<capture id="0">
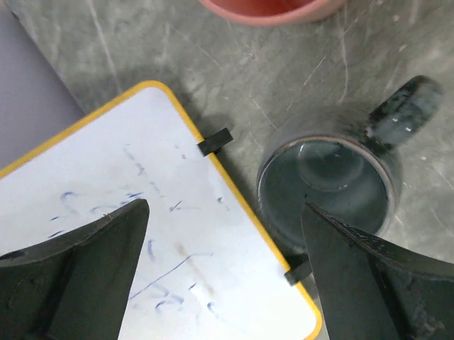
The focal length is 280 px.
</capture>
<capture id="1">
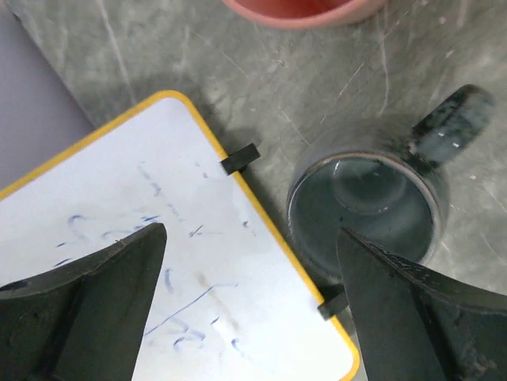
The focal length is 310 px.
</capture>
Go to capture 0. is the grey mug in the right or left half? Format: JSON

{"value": "right"}

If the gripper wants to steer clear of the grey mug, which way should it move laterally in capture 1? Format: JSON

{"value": "left"}

